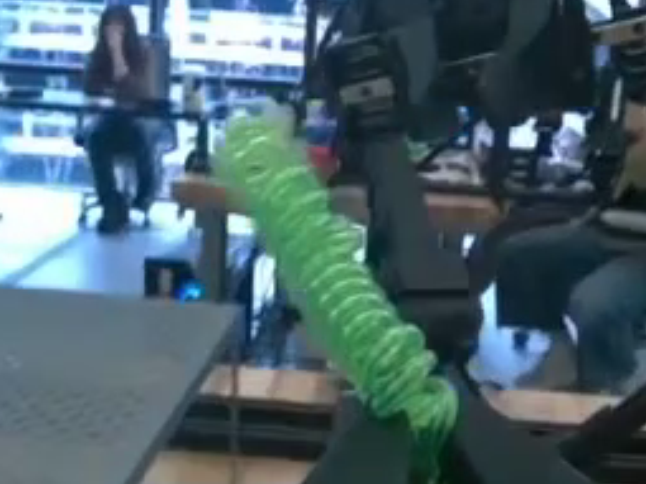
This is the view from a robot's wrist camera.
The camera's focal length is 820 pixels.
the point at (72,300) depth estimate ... 56 centimeters.
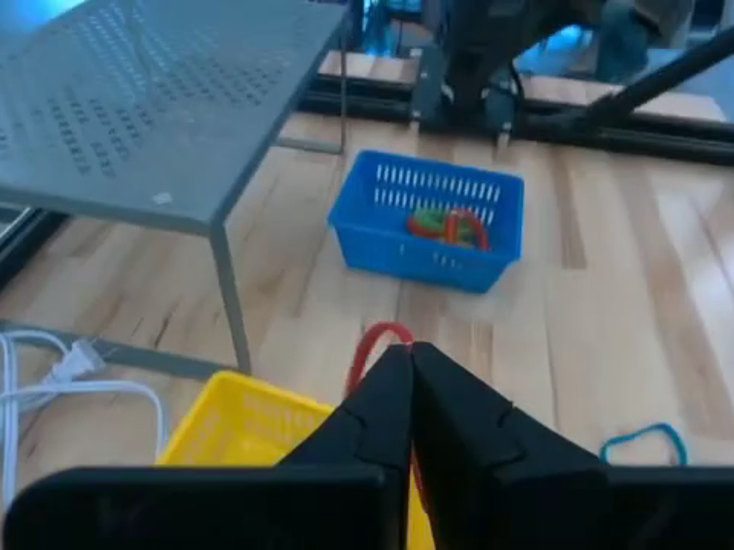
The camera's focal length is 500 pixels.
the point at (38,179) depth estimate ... 26 centimeters.
